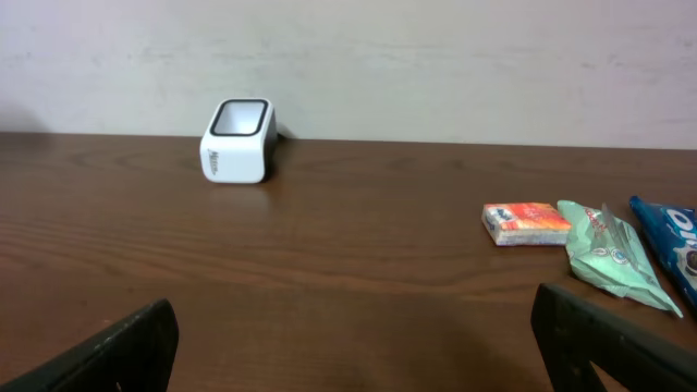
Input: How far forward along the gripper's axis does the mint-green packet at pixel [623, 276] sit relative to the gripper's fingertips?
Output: About 0.174 meters, forward only.
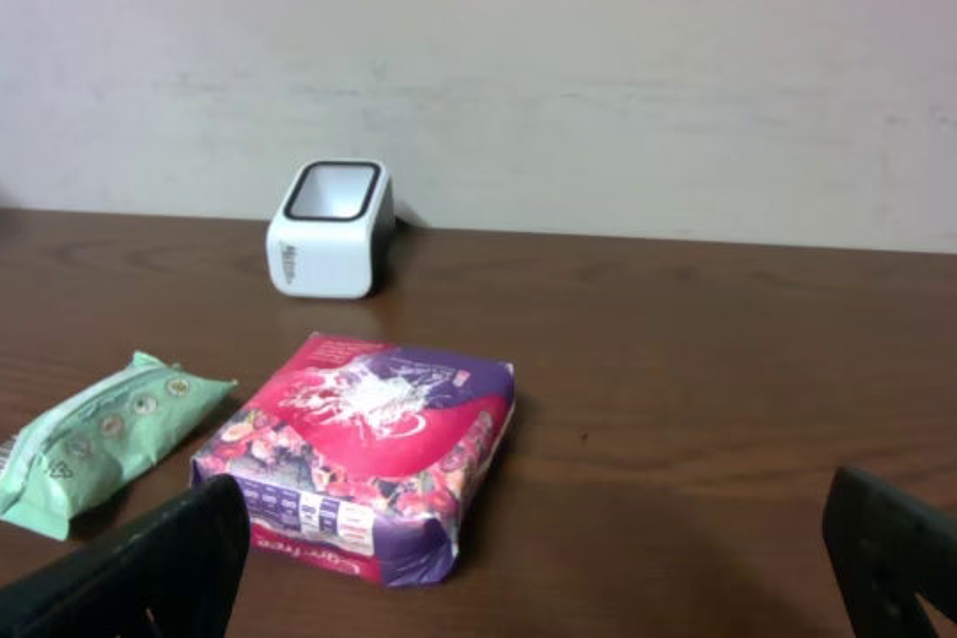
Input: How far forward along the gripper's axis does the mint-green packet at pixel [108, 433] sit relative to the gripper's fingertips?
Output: About 0.180 meters, forward only.
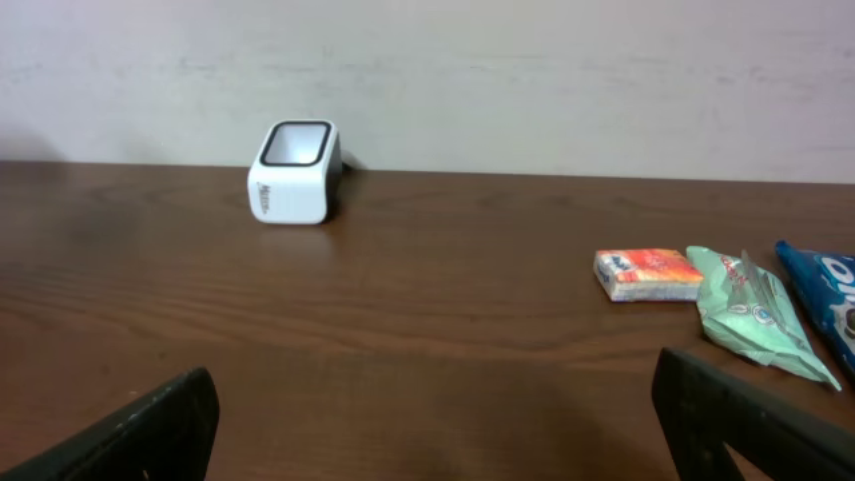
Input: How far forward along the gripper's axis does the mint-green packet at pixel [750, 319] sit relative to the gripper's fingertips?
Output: About 0.185 meters, forward only.
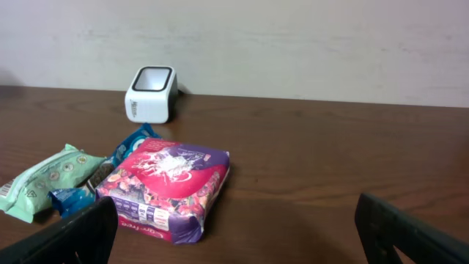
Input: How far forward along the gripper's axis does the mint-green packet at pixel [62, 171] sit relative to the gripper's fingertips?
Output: About 0.188 meters, forward only.
